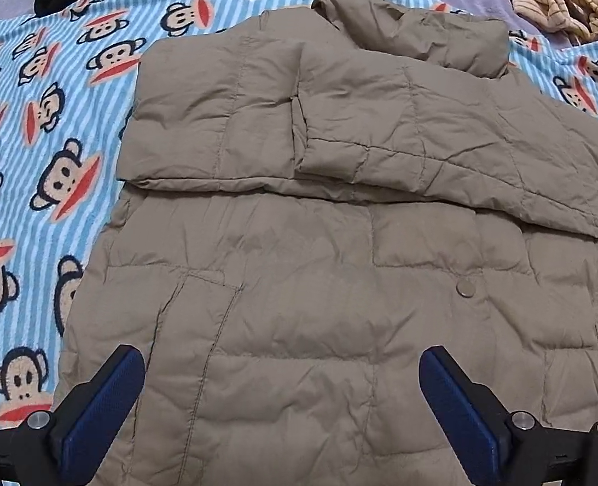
Q1. So how far away from us is the spot at pixel (300, 248) in this picture? No need to be exact.
A1. Roughly 9in from the viewpoint.

Q2. So how far away from us is the spot at pixel (219, 115) in this picture? No need to be exact.
A2. Roughly 10in from the viewpoint.

Q3. So how far away from us is the spot at pixel (507, 81) in this picture? No need to be exact.
A3. Roughly 12in from the viewpoint.

Q4. So how far away from us is the spot at pixel (247, 463) in this picture? No need to be exact.
A4. Roughly 6in from the viewpoint.

Q5. So how far away from us is the spot at pixel (422, 222) in this picture? No need to be exact.
A5. Roughly 9in from the viewpoint.

